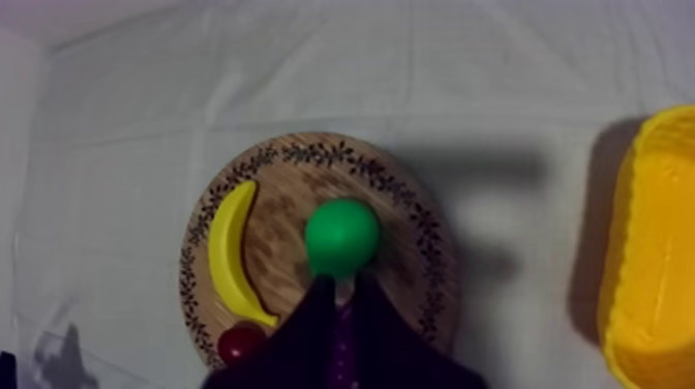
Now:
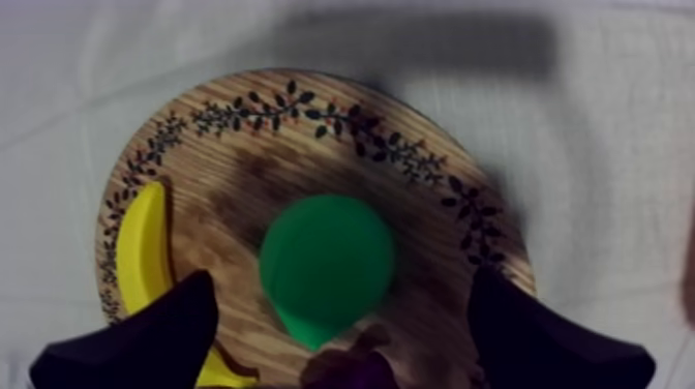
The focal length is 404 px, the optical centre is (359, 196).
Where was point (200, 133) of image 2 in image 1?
[284, 160]
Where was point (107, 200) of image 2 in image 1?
[210, 188]
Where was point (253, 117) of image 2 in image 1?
[318, 157]
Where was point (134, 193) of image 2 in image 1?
[232, 188]
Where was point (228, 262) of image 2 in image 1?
[281, 239]
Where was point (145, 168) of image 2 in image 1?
[244, 173]
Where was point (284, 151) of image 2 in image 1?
[331, 178]
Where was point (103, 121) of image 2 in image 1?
[220, 141]
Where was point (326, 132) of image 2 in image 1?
[355, 171]
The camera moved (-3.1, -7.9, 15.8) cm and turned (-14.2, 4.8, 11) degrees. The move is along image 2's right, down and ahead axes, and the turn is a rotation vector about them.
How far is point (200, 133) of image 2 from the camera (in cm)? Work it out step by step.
Same point in image 1: (284, 160)
Lens distortion: too large to triangulate
Depth ≈ 22.0 cm
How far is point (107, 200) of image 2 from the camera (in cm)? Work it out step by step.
Same point in image 1: (210, 188)
Lens distortion: too large to triangulate
Depth ≈ 24.7 cm
